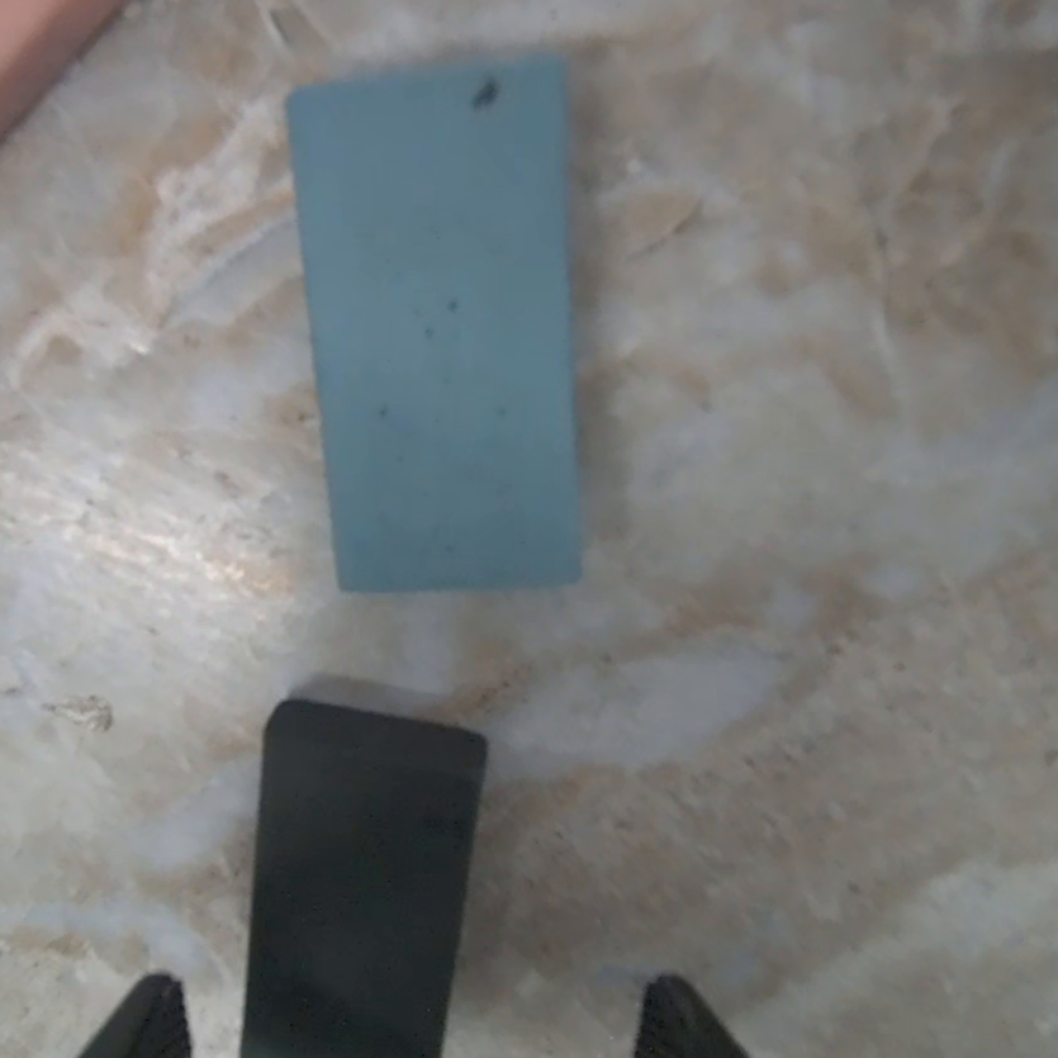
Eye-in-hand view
How much is the width of the blue eraser at x=427, y=151? (Unit: inches) Number only.
1.0
Range to the blue eraser at x=427, y=151? (Unit: inches) Number only.
3.0
